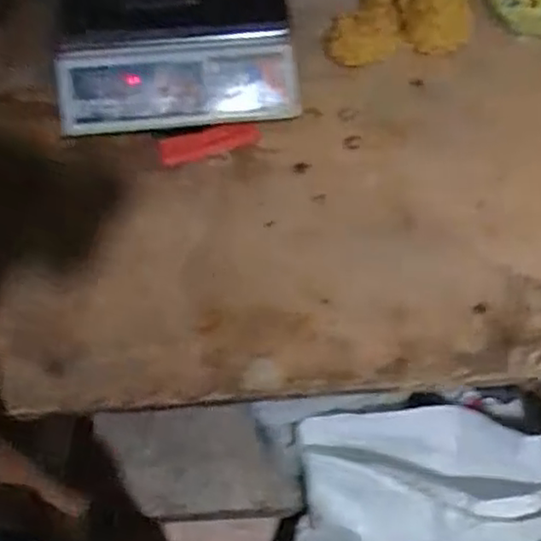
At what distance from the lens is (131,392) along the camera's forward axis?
75.9cm

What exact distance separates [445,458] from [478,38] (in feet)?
2.249

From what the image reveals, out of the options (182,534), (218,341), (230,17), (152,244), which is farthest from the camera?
(182,534)

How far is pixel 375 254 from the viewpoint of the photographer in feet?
2.917

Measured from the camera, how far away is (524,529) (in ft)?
3.221

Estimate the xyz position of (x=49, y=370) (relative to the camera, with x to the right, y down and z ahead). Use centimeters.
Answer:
(-24.8, 11.2, 77.0)

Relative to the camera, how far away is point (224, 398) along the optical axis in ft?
2.445

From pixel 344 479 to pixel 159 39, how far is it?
715mm

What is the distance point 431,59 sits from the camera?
1073mm

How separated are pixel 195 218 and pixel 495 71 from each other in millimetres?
557

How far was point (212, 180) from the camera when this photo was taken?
3.064 ft

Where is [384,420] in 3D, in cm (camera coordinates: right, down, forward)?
(18.6, 24.4, 110.9)

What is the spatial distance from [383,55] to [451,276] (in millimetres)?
416

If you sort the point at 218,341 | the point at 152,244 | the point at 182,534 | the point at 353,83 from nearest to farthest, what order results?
1. the point at 218,341
2. the point at 152,244
3. the point at 353,83
4. the point at 182,534

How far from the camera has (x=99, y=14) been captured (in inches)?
41.88

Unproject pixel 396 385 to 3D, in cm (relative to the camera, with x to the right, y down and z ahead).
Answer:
(14.0, 12.7, 75.4)

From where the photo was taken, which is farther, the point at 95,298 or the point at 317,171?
the point at 317,171

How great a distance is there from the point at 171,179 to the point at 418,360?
415 mm

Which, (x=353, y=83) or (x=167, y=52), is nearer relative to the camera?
(x=167, y=52)

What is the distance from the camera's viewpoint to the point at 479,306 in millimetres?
807

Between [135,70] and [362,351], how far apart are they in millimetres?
499

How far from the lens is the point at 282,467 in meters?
1.247
